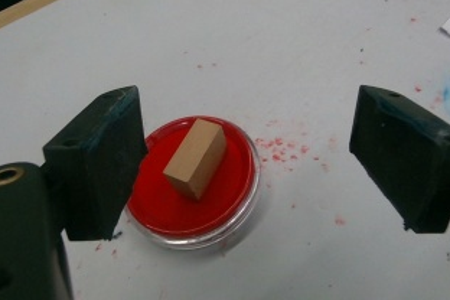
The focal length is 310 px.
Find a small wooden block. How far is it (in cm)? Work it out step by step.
Pixel: (195, 162)
Edges: (177, 191), (217, 124)
Size in the image = √((217 − 177)² + (191 − 124)²) = 78 px
True size ≈ 4.0 cm
Distance from the camera = focal length × true size / size in the image = 310 × 4.0 / 78 = 15.9 cm
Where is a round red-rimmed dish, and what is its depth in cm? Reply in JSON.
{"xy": [186, 224], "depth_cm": 15.9}
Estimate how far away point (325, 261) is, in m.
0.150
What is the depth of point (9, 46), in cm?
32.3
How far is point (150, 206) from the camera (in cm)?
16.8
